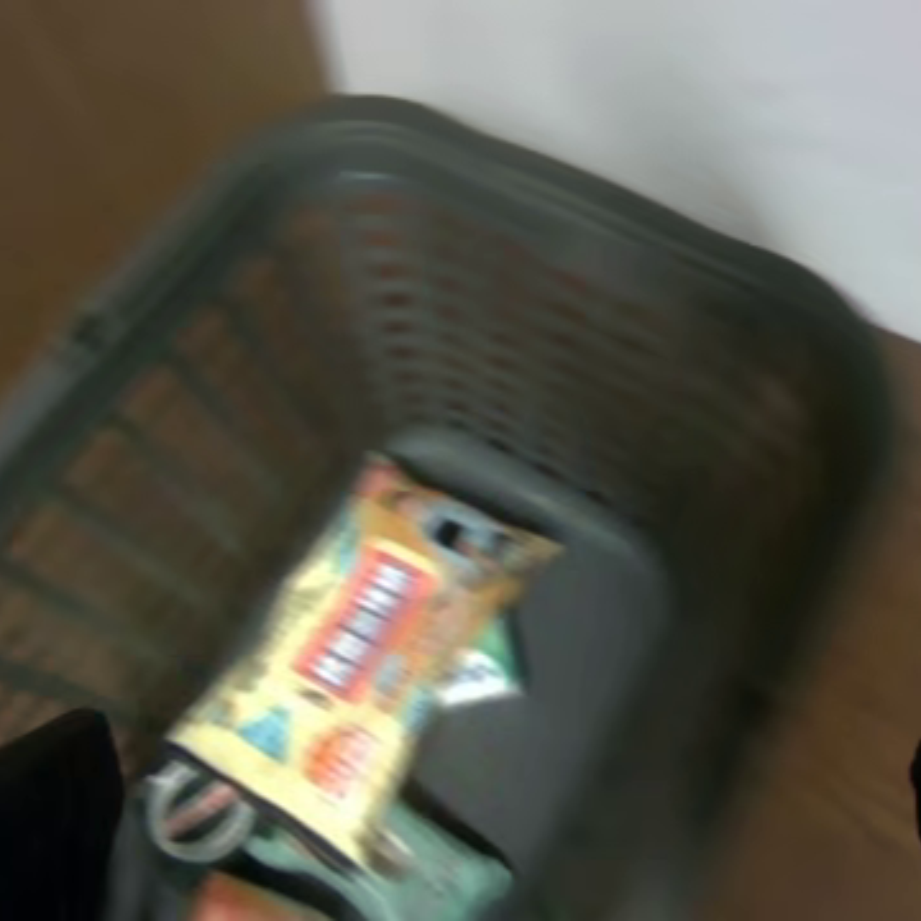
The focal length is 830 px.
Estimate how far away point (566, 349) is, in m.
0.425
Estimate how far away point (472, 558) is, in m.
0.497
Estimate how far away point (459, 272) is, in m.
0.423
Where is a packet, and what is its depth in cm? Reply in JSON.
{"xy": [303, 727], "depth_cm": 45.0}
